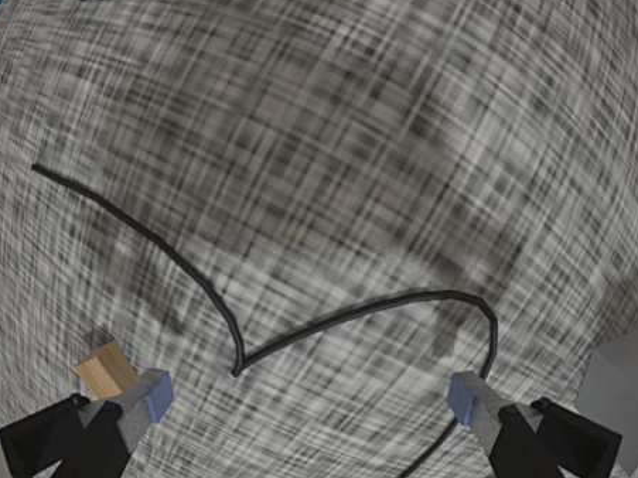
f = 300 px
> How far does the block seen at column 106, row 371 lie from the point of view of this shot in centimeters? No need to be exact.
About 11 centimetres.
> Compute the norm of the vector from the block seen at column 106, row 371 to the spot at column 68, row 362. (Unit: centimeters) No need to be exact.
Best guess: 6 centimetres.
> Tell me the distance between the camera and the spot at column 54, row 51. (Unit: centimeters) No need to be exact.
I'd say 10 centimetres.
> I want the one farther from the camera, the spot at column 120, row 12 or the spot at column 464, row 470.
Probably the spot at column 464, row 470.
